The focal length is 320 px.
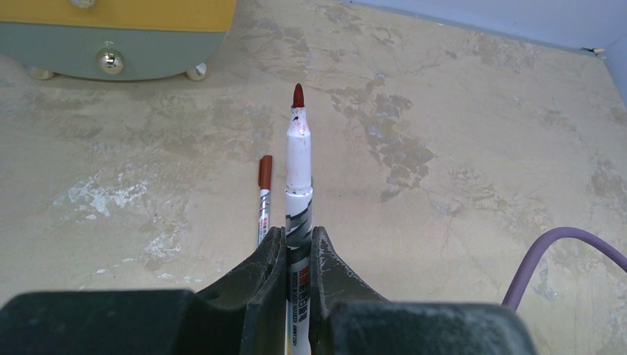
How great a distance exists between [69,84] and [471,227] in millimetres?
505

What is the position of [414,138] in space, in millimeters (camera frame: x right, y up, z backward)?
(135, 59, -447)

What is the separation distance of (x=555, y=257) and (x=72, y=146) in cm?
60.9

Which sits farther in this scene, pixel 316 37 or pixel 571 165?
pixel 571 165

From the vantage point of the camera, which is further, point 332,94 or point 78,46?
point 332,94

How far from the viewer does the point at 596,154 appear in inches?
21.56

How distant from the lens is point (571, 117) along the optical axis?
569 mm

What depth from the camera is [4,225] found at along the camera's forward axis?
27.9cm

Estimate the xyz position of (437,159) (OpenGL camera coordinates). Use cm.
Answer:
(16.7, 3.0, -44.5)

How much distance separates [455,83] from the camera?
1.688ft

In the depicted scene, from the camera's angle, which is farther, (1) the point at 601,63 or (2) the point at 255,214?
(1) the point at 601,63

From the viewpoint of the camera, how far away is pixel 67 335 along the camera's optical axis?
3.0 centimetres

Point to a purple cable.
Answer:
[563, 233]

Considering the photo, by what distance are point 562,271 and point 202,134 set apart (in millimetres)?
505

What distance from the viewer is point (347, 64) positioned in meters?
0.463

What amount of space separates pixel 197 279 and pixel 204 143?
0.148m

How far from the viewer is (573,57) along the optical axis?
645mm

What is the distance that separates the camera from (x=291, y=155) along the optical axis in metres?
0.103

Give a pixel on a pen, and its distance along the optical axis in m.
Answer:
[299, 158], 0.102 m
